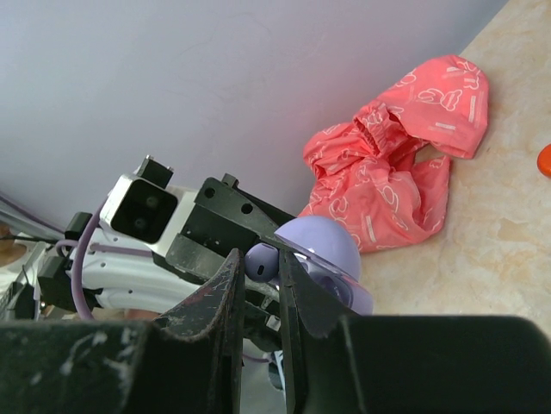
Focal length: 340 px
Prompt: Depth-wise, how much farther is the spot at pixel (515, 66) than the spot at pixel (307, 396)? Measure in cm.
Response: Approximately 44.1 centimetres

Prompt: Next: the spot at pixel (233, 277) or the spot at pixel (160, 143), which is closer to the camera?
Response: The spot at pixel (233, 277)

Prompt: nearer the camera? the spot at pixel (195, 255) or the spot at pixel (462, 241)
Response: The spot at pixel (195, 255)

Prompt: Tell me how far into the scene the spot at pixel (378, 197) sits, measured from the camera. Measure in cm.
Response: Approximately 49.1 centimetres

Prompt: What's the straight distance from the spot at pixel (307, 396) over to the spot at pixel (160, 143)? Measure in cm.
Response: Approximately 65.0 centimetres

